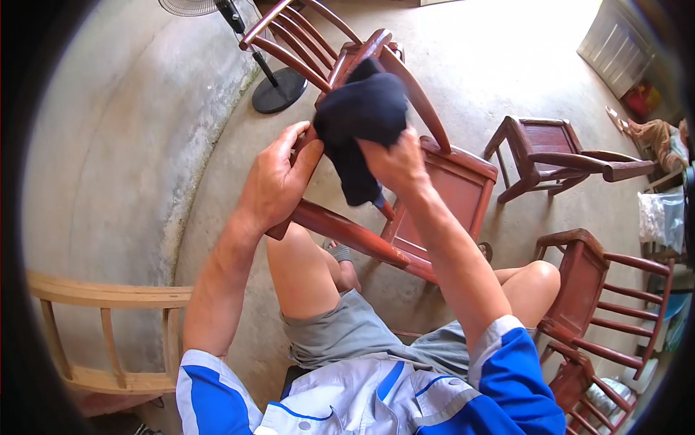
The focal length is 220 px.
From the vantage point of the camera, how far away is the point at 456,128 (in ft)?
2.985

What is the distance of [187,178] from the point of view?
932 millimetres

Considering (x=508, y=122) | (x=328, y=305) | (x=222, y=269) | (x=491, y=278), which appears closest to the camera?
(x=222, y=269)

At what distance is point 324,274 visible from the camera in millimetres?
467

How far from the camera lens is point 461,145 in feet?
2.974

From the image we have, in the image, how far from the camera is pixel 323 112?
0.700 ft

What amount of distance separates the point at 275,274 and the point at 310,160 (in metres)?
0.280

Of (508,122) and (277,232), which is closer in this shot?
(277,232)

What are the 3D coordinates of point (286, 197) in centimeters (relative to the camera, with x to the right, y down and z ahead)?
(-8.1, -2.5, 22.7)

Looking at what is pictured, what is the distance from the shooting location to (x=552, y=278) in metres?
0.319

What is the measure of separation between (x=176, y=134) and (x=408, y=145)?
115.0 centimetres

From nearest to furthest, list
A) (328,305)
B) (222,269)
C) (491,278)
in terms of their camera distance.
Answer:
1. (222,269)
2. (491,278)
3. (328,305)

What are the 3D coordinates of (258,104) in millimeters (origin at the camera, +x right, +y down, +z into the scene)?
(-592, -661, 1039)

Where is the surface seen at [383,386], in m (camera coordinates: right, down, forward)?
(0.031, 0.249, 0.265)

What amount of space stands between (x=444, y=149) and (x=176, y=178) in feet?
4.128

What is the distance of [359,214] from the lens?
907mm

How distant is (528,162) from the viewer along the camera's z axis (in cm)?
56.9

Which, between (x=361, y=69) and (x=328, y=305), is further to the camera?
(x=328, y=305)

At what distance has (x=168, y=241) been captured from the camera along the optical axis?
0.874 metres

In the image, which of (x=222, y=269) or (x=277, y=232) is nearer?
(x=222, y=269)

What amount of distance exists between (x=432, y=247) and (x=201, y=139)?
4.176ft

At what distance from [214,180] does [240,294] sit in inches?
42.10

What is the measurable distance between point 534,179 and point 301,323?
78.3cm
